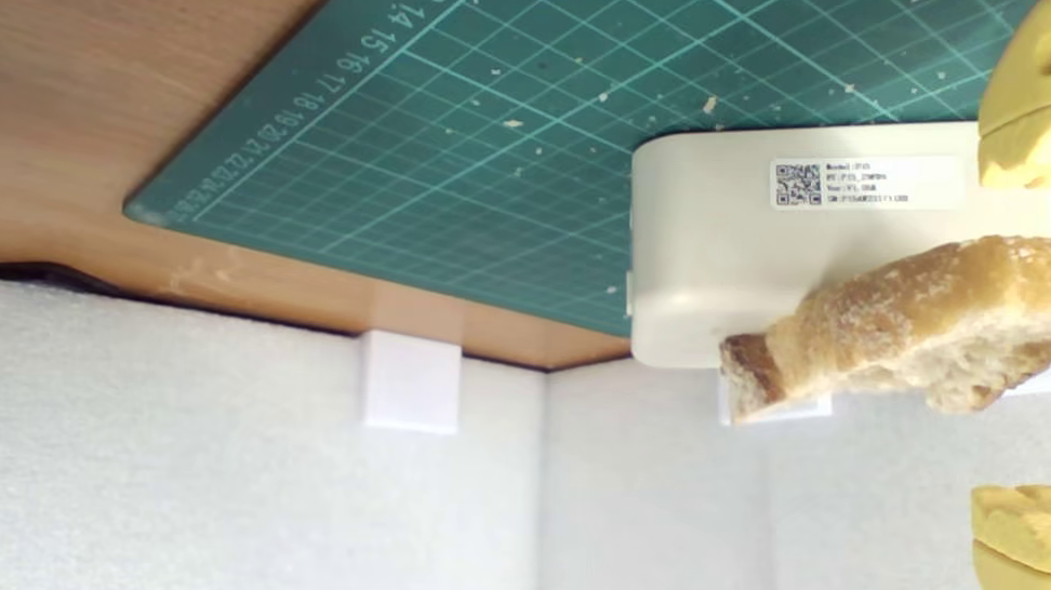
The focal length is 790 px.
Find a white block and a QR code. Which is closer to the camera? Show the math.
White block: at (412, 366), depth ~ 56.8 cm
QR code: at (797, 175), depth ~ 25.9 cm
Comparison: 25.9 < 56.8
Closer to the camera: QR code
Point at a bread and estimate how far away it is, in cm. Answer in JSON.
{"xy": [950, 323], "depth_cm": 20.1}
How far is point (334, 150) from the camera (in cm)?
29.4
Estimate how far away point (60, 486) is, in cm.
43.2
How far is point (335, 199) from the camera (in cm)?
33.6
